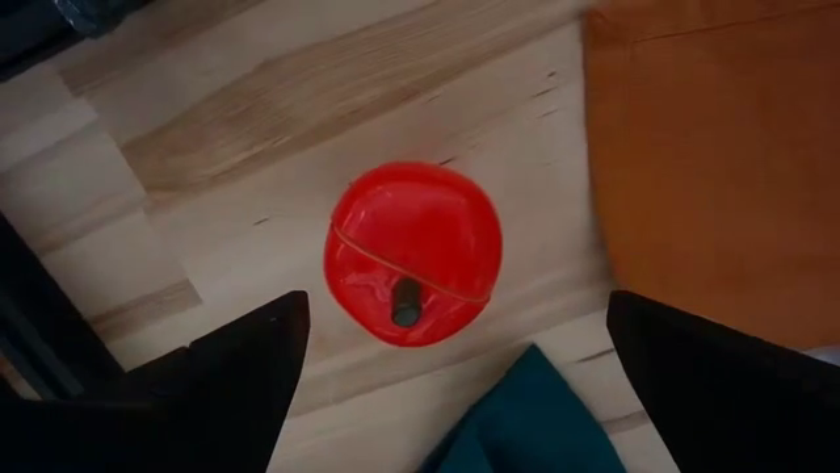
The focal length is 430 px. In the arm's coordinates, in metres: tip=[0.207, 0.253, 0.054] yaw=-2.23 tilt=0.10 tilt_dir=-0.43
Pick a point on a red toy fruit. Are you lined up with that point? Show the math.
Red toy fruit: pixel (412, 254)
Where the gripper would land: (459, 297)
Error right in the picture ≈ -0.013 m
Error up in the picture ≈ 0.012 m
Picture right, in the arm's axes = (cos(yaw), sin(yaw)) = (cos(-2.23), sin(-2.23)) = (-0.612, -0.790)
Picture up, in the arm's axes = (-sin(yaw), cos(yaw)) = (0.790, -0.612)
Move = error right · picture right + error up · picture up = -0.013 · (-0.612, -0.790) + 0.012 · (0.790, -0.612) = (0.017, 0.003) m
New position = tip + move = (0.207, 0.253) + (0.017, 0.003) = (0.224, 0.256) m
Distance to move = √(0.017² + 0.003²) = 0.017 m
Lined up (within 0.02 m)? 0.017 < 0.02, so yes
